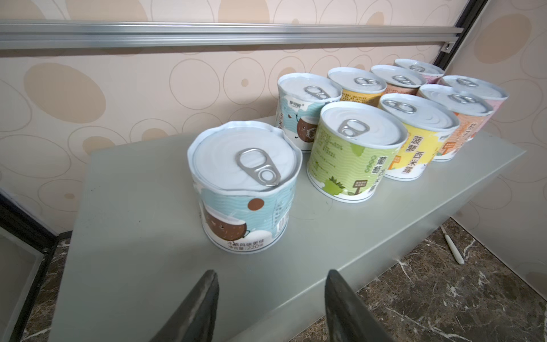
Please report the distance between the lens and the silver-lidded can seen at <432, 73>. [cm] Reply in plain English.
Depth: 29.6 cm.

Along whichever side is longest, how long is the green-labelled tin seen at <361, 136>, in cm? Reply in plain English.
I'd put the green-labelled tin seen at <361, 136> at 9.5 cm.

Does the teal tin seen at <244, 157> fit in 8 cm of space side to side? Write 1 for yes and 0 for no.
1

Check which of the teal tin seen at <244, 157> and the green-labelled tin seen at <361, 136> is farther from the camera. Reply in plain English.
I think the green-labelled tin.

